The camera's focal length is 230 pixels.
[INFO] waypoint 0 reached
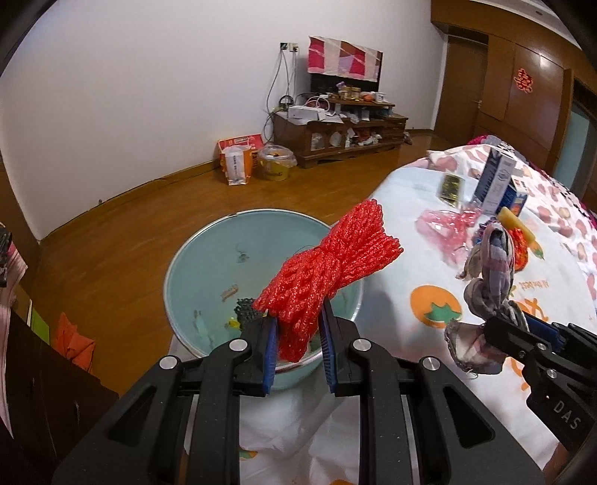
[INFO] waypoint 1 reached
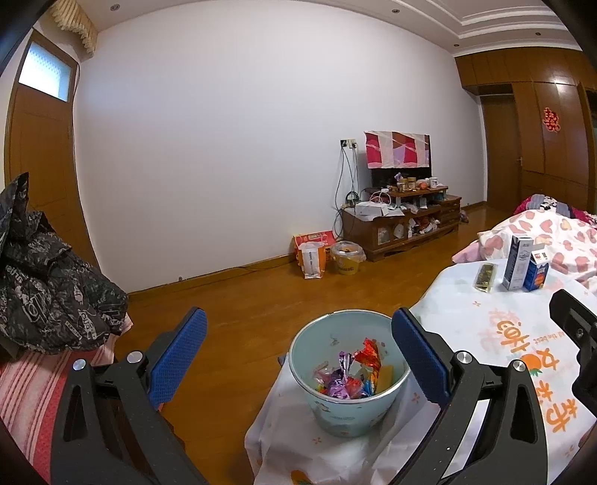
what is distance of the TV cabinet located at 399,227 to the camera 1.97m
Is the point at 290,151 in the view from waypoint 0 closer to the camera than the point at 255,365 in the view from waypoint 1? No
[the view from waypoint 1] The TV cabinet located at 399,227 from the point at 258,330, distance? 1.50m
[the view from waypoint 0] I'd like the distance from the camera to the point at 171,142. 1.45m
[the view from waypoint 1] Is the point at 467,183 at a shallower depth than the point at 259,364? No
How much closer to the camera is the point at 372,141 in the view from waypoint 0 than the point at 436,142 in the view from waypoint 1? 0.36m
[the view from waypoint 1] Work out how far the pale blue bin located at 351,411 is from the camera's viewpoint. 0.28m
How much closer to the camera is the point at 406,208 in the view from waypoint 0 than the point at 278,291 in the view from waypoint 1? 1.41m
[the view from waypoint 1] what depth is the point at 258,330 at 1.32m
